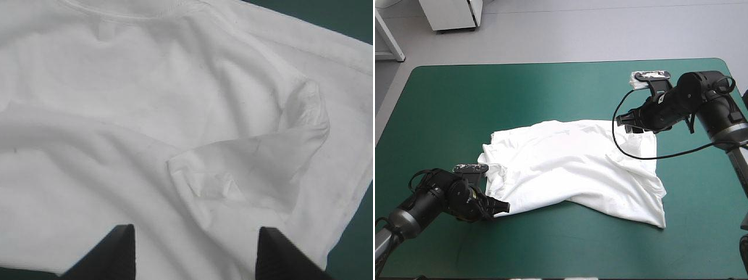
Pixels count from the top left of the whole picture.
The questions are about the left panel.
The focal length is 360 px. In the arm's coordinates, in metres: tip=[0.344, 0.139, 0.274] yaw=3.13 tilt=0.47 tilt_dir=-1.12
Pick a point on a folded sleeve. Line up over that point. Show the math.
Folded sleeve: at (265, 167)
Where the gripper would land: (239, 208)
Offset right in the picture ≈ 0.021 m
Offset up in the picture ≈ 0.035 m
Picture right, in the arm's axes = (cos(yaw), sin(yaw)) = (cos(3.13), sin(3.13)) = (-1.000, 0.012)
Picture up, in the arm's axes = (-sin(yaw), cos(yaw)) = (-0.012, -1.000)
Move = offset right × picture right + offset up × picture up = 0.021 × (-1.000, 0.012) + 0.035 × (-0.012, -1.000) = (-0.021, -0.035) m
New position = tip + move = (0.344, 0.139) + (-0.021, -0.035) = (0.323, 0.104) m
Length of the move = √((-0.021)² + (-0.035)²) = 0.041 m
Lined up already (within 0.02 m)? 0.041 ≥ 0.02, so no
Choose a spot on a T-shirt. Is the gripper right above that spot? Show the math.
T-shirt: at (143, 109)
Where the gripper would land: (239, 208)
Offset right in the picture ≈ -0.088 m
Offset up in the picture ≈ 0.085 m
Picture right, in the arm's axes = (cos(yaw), sin(yaw)) = (cos(3.13), sin(3.13)) = (-1.000, 0.012)
Picture up, in the arm's axes = (-sin(yaw), cos(yaw)) = (-0.012, -1.000)
Move = offset right × picture right + offset up × picture up = -0.088 × (-1.000, 0.012) + 0.085 × (-0.012, -1.000) = (0.087, -0.086) m
New position = tip + move = (0.344, 0.139) + (0.087, -0.086) = (0.431, 0.053) m
Length of the move = √(0.087² + (-0.086)²) = 0.122 m
Lined up (within 0.02 m)? 0.122 ≥ 0.02, so no
